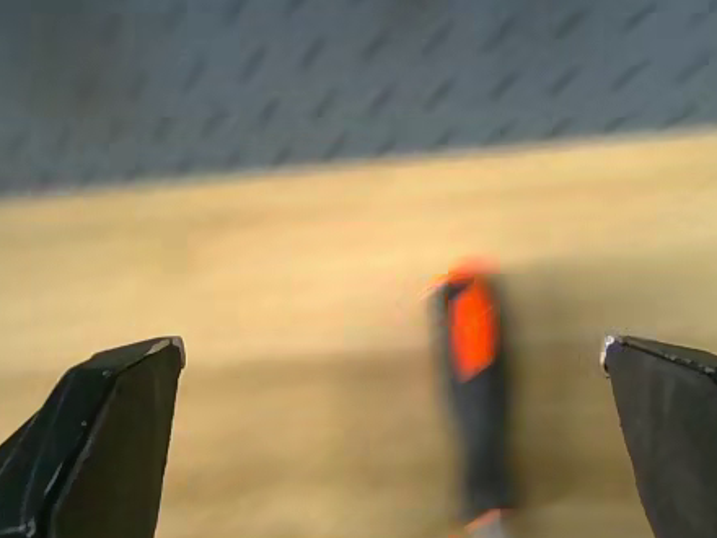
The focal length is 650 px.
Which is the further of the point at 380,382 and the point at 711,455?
the point at 380,382

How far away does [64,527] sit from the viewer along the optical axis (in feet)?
0.203

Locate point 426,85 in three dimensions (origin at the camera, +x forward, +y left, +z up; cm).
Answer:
(25.3, -2.6, 7.1)

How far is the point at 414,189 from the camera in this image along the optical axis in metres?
0.280

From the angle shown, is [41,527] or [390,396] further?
[390,396]

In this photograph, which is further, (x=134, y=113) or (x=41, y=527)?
(x=134, y=113)

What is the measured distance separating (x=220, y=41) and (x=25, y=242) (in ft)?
0.488

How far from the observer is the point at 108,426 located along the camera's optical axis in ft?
0.237

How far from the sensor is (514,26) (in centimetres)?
23.0

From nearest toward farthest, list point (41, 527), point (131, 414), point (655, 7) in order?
point (41, 527)
point (131, 414)
point (655, 7)

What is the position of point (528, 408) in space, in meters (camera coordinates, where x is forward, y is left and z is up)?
(0.211, -0.056, -0.046)

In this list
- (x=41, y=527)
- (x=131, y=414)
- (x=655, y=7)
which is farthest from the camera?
(x=655, y=7)

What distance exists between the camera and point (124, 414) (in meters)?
0.077

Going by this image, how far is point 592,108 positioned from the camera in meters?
0.253

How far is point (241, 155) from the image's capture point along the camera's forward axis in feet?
0.946

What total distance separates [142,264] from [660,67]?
0.224m

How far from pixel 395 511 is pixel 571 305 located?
9.6cm

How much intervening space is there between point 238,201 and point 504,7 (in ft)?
0.461

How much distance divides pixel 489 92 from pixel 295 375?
132mm

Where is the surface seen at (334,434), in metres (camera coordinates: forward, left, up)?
(0.218, 0.008, -0.057)

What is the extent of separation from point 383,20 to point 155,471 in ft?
0.624

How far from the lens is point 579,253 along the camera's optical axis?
0.806 feet

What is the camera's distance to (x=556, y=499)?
19.1 centimetres
